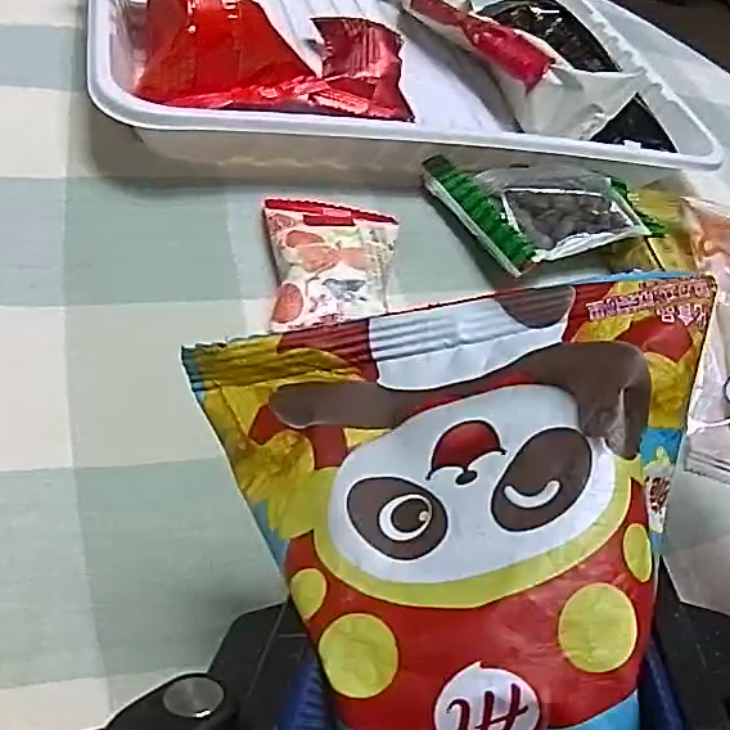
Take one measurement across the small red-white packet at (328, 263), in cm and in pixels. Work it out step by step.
Physical size ≈ 4.1 cm
Edges: (274, 263), (392, 263)
Size in the image = 392 − 274 = 118 px
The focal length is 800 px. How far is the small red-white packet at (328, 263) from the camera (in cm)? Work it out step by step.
Distance from the camera = focal length × physical size ÷ size in the image = 800 × 4.1 ÷ 118 = 27.8 cm
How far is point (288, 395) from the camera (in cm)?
10.6
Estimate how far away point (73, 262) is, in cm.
23.0
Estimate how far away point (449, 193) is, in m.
0.310
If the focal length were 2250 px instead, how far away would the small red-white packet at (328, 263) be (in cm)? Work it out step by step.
Distance from the camera = focal length × physical size ÷ size in the image = 2250 × 4.1 ÷ 118 = 78.2 cm
